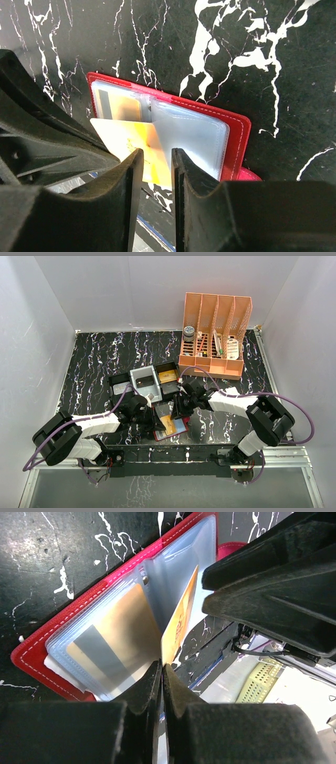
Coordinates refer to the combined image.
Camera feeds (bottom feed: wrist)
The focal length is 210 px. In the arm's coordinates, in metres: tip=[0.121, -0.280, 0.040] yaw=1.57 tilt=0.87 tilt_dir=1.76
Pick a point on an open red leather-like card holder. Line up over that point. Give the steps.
Open red leather-like card holder: pixel (31, 657)
Where the gripper would land: (147, 656)
Error right in the picture ≈ -0.064 m
Error up in the picture ≈ 0.045 m
Picture right, in the arm's axes = (cos(yaw), sin(yaw)) = (cos(1.57), sin(1.57)) = (0.001, 1.000)
Picture up, in the arm's axes = (-sin(yaw), cos(yaw)) = (-1.000, 0.001)
Move = error right * picture right + error up * picture up = -0.064 * (0.001, 1.000) + 0.045 * (-1.000, 0.001) = (-0.045, -0.064) m
Goal = tip + move = (0.121, -0.280) + (-0.045, -0.064) = (0.076, -0.344) m
Length of the move = sqrt((-0.045)^2 + (-0.064)^2) = 0.078 m
Lined up to begin with (within 0.02 m)? 0.078 >= 0.02, so no
